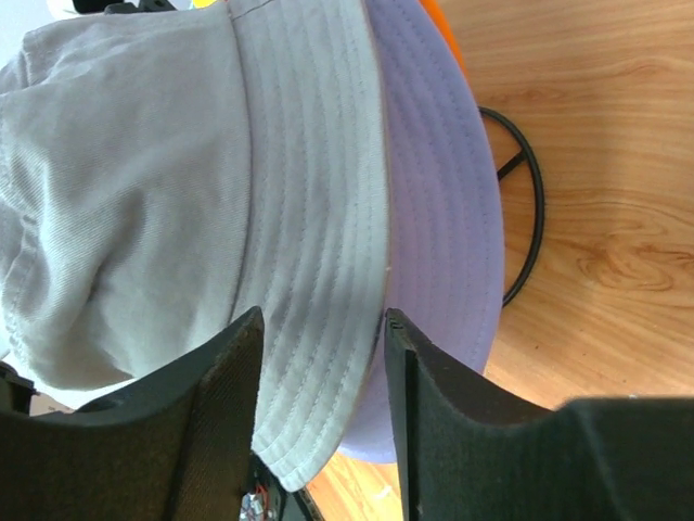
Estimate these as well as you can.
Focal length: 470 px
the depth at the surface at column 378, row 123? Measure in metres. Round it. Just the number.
0.14
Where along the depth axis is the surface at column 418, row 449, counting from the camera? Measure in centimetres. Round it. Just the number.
9
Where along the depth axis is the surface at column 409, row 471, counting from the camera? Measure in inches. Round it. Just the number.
4
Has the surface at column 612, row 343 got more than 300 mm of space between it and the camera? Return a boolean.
False
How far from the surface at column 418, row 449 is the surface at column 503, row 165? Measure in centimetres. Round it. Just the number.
23
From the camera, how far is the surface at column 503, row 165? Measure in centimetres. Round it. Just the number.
28
